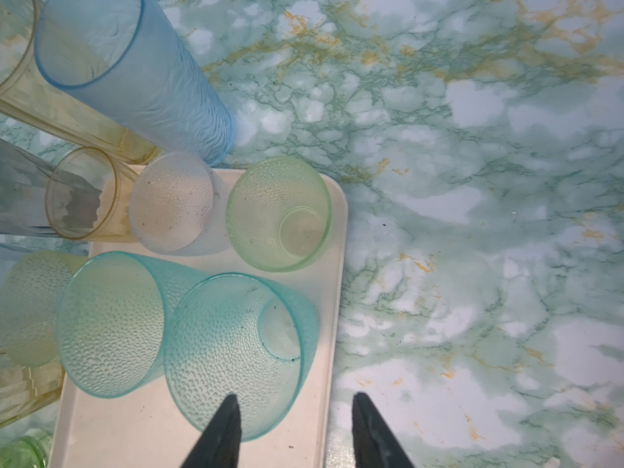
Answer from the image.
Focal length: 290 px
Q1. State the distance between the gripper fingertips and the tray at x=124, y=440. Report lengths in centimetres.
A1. 28.3cm

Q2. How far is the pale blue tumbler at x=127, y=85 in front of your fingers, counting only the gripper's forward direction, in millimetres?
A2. 137mm

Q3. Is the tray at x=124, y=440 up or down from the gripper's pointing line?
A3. down

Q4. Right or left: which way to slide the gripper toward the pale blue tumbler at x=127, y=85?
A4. left

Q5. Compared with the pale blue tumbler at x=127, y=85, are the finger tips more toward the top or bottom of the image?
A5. bottom

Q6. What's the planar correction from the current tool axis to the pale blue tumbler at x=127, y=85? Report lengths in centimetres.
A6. 10.0cm to the left; 9.0cm up

